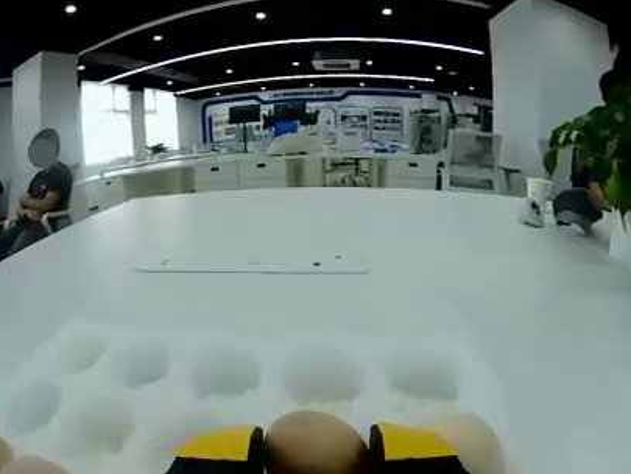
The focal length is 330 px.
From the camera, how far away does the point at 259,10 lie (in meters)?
3.924

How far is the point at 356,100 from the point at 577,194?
6.162 metres

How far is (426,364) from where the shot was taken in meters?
0.161

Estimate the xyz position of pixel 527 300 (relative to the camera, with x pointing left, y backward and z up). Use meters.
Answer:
(-0.223, -0.290, -0.060)

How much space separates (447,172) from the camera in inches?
99.12

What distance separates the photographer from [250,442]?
0.085 m

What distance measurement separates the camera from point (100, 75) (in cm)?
476.3

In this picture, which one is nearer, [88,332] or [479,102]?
[88,332]

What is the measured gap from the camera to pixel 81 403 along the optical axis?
0.411ft

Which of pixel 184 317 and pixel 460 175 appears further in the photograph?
pixel 460 175

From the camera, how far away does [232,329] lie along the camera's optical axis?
263 millimetres

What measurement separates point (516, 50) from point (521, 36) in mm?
190

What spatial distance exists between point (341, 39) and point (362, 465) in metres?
5.896

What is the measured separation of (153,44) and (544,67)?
5611mm

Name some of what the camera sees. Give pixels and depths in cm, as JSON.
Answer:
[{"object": "long white strip", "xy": [248, 264], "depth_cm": 39.9}, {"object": "brown egg", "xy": [313, 459], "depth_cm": 8.9}, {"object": "white tray", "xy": [201, 379], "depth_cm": 15.4}]

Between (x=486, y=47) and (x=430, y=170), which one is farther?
(x=486, y=47)

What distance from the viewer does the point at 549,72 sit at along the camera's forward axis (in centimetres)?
227.9

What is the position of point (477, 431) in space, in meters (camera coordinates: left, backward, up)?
(-0.061, -0.095, -0.070)
